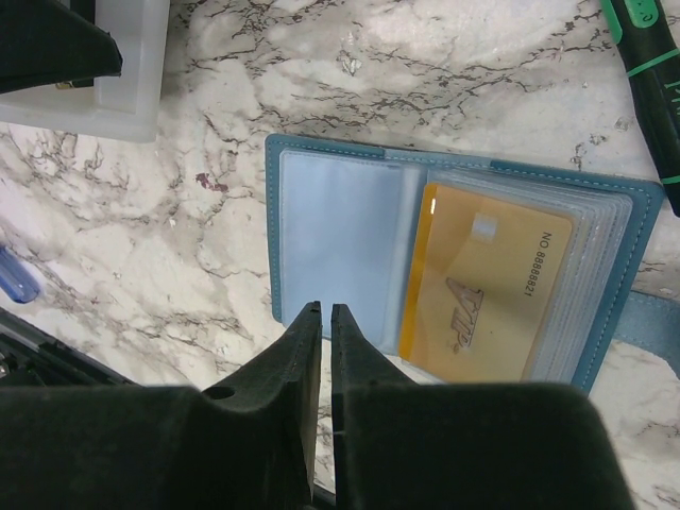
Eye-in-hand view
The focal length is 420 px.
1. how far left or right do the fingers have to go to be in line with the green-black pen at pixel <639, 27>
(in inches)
right 3.6 in
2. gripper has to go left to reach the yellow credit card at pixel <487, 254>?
no
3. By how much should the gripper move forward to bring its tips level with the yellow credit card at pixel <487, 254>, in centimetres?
1.8 cm
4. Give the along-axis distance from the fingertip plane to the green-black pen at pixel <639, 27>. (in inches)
1.8 in
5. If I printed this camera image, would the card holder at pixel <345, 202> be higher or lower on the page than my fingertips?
higher
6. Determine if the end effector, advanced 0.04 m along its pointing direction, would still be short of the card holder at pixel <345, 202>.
yes
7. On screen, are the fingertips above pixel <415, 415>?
yes
